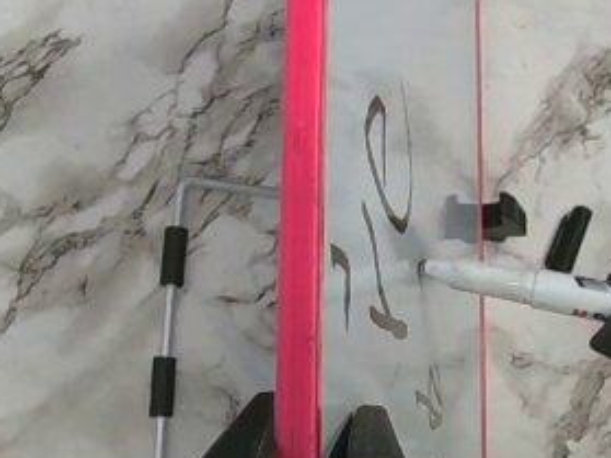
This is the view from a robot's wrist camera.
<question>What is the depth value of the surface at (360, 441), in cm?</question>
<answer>The camera's distance to the surface at (360, 441) comes out to 12.0 centimetres.</answer>
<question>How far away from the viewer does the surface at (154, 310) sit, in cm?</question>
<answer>The range from the camera to the surface at (154, 310) is 37.9 centimetres.</answer>
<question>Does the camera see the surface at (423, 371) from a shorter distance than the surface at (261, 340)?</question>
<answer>Yes</answer>
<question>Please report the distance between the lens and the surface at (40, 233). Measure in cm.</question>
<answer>In this image, the depth of the surface at (40, 233) is roughly 37.3 centimetres.</answer>
